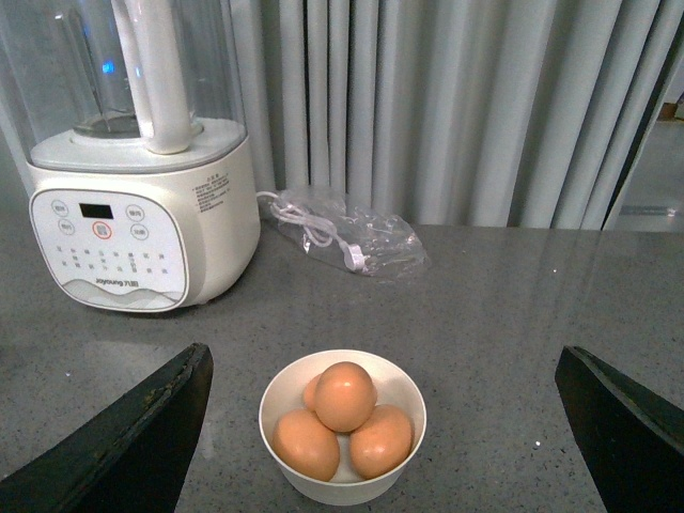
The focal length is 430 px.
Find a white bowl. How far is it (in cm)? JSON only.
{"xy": [338, 491], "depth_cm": 26.3}
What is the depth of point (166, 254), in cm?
39.8
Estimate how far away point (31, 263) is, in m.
0.557
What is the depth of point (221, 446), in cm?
32.9
